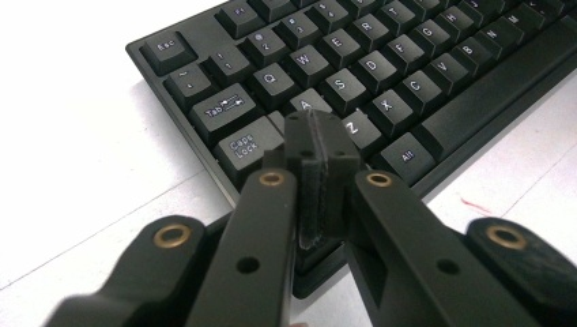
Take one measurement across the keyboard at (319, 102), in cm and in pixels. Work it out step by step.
Physical size ≈ 16.7 cm
Edge pixels: (161, 102), (534, 102)
Apparent size = 534 − 161 = 373 px
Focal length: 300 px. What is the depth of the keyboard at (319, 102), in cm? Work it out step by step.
Distance = focal length × physical size ÷ apparent size = 300 × 16.7 ÷ 373 = 13.4 cm
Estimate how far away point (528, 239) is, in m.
0.061
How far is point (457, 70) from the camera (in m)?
0.133
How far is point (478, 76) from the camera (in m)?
0.138
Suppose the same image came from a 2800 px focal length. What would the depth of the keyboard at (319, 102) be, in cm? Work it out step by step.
Distance = focal length × physical size ÷ apparent size = 2800 × 16.7 ÷ 373 = 125.4 cm
